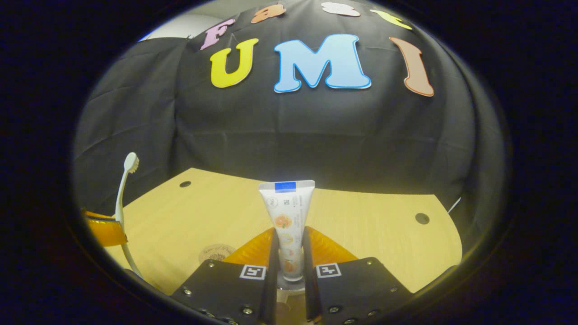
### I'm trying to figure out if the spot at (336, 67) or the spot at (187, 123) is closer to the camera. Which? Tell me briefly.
The spot at (336, 67), it seems.

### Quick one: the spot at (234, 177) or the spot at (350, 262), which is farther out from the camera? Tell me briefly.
The spot at (234, 177) is the farther one.

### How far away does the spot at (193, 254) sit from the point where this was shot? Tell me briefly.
About 195 mm.

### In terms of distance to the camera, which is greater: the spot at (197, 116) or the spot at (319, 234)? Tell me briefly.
The more distant is the spot at (197, 116).

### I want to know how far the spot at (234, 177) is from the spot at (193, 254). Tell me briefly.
I get 383 mm.

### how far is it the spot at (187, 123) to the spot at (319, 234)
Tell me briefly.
The distance is about 1025 mm.

